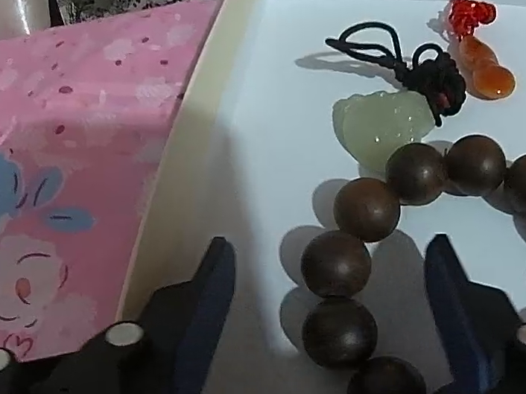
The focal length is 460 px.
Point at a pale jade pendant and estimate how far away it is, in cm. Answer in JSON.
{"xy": [375, 125], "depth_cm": 15.4}
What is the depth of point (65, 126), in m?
0.161
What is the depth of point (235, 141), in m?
0.164
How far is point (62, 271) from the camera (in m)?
0.132
